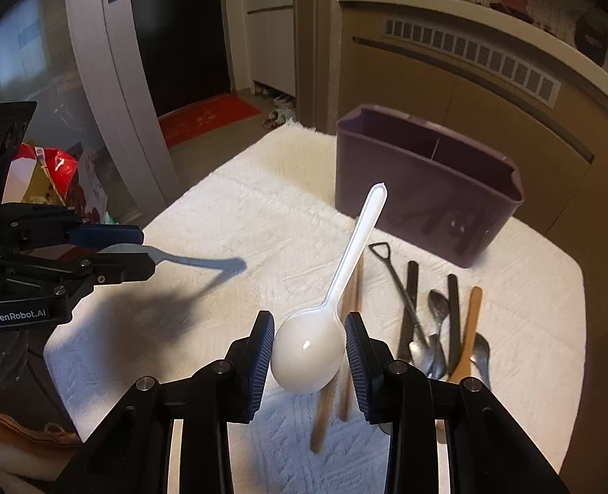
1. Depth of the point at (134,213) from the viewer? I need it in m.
0.864 meters
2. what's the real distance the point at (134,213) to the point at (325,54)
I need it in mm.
974 millimeters
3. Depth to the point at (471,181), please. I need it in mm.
172 millimeters
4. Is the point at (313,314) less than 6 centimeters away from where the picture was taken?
No
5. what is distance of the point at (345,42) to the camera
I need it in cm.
75.8 centimeters
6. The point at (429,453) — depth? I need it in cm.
3.9 centimeters
